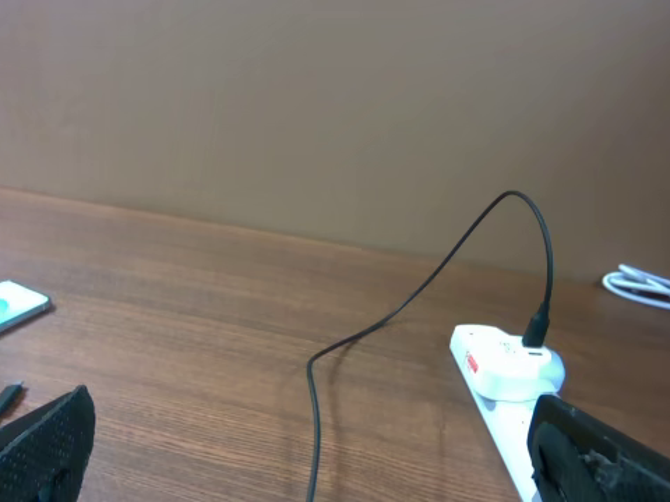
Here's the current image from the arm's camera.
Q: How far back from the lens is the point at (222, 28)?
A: Somewhere near 21.1 in.
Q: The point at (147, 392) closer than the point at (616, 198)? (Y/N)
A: Y.
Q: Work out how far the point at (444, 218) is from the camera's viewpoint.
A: About 23.7 in.
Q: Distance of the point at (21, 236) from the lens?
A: I'd say 20.6 in.
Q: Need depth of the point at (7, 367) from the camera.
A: Roughly 13.1 in from the viewpoint.
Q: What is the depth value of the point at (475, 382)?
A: Close to 14.0 in.
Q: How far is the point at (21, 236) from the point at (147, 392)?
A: Somewhere around 12.9 in.
